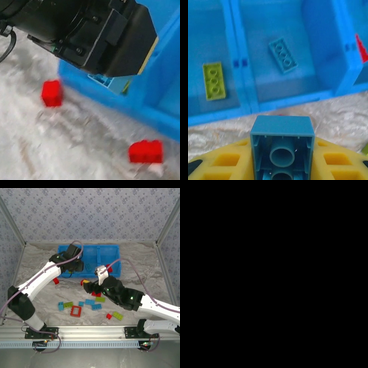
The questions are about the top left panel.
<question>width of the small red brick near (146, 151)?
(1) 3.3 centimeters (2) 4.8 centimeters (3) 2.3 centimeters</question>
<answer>2</answer>
